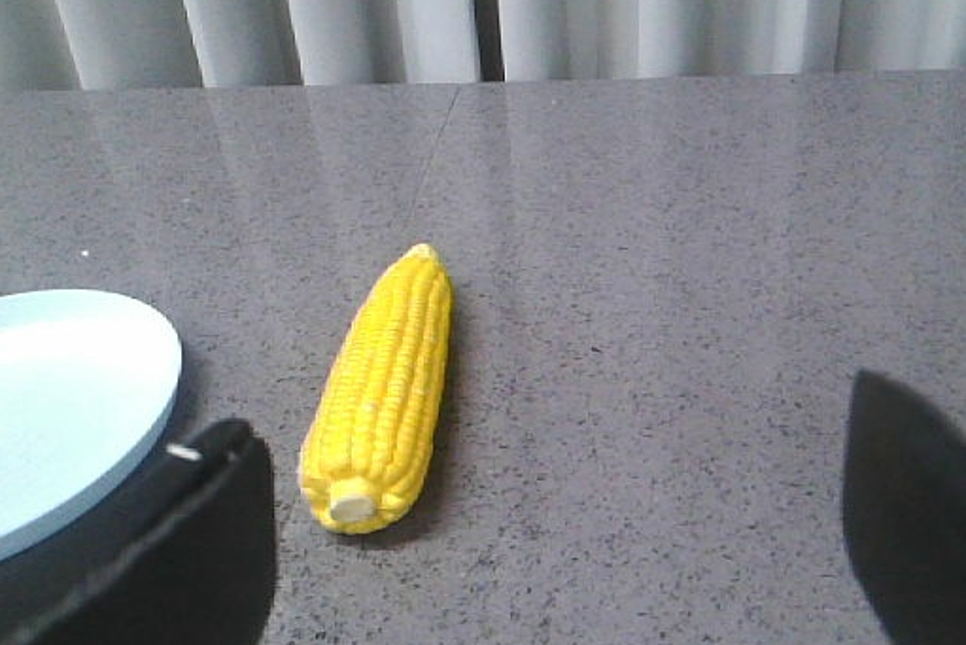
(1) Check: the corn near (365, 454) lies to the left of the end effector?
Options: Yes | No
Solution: Yes
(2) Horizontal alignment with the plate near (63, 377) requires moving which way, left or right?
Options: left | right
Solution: left
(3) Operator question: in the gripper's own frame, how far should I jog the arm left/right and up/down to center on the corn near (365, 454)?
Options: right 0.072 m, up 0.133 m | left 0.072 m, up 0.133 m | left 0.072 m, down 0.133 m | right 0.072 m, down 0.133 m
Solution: left 0.072 m, down 0.133 m
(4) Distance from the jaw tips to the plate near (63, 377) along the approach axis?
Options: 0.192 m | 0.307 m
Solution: 0.307 m
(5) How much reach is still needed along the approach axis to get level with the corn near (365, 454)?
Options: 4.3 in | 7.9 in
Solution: 7.9 in
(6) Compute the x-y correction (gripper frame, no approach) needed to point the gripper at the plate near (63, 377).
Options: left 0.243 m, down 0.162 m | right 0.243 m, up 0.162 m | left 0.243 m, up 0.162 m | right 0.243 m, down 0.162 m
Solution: left 0.243 m, down 0.162 m
